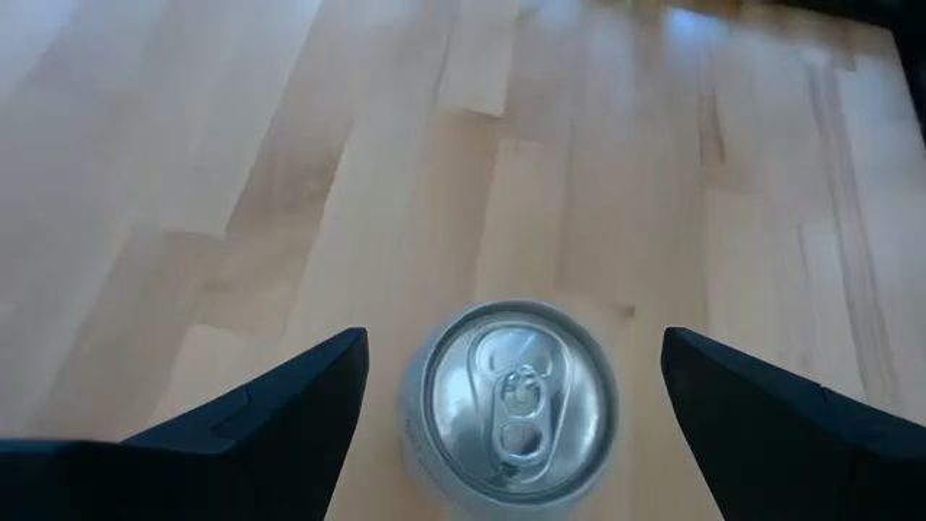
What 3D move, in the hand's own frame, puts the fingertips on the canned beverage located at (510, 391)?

0.4 inches to the right, 3.3 inches down and 4.1 inches forward.

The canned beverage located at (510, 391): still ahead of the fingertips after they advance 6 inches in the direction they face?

No.

